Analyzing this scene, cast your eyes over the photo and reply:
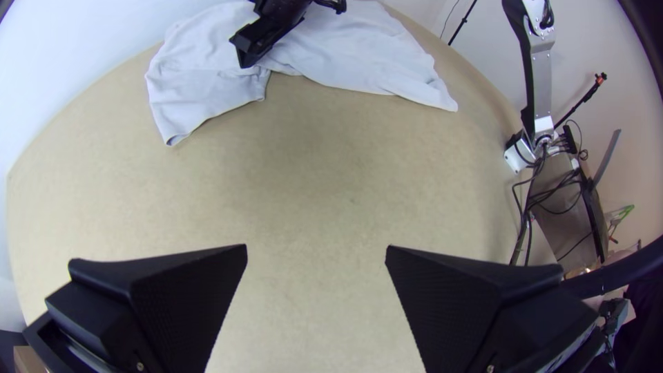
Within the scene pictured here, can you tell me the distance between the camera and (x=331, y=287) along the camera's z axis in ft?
0.773

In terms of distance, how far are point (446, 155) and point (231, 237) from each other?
1.117 ft

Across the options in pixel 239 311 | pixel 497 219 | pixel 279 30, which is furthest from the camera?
pixel 497 219

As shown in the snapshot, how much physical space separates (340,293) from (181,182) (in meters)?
0.221

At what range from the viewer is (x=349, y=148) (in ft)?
1.032

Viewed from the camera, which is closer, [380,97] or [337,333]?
[337,333]

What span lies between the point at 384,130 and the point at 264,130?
174mm

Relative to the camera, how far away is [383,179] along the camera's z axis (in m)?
0.304

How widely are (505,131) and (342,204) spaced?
49.9cm

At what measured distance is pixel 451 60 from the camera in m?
0.527

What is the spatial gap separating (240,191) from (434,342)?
24.2 cm

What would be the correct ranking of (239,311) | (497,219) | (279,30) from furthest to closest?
(497,219) → (279,30) → (239,311)

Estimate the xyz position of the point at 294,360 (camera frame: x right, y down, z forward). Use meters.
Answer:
(-0.022, 0.173, 0.195)

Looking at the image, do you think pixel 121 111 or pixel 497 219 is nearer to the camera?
pixel 121 111

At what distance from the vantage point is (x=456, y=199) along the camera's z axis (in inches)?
12.46

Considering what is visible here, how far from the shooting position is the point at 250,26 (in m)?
0.227

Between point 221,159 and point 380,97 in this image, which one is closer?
point 221,159

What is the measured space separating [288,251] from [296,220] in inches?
1.44

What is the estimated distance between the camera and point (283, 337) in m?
0.204

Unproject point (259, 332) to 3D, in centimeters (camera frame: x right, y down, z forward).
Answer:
(-5.6, 14.3, 20.2)

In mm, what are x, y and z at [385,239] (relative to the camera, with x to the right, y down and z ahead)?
(81, 59, 269)

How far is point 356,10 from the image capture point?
51.6 cm

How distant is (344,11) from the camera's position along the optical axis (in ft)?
0.748
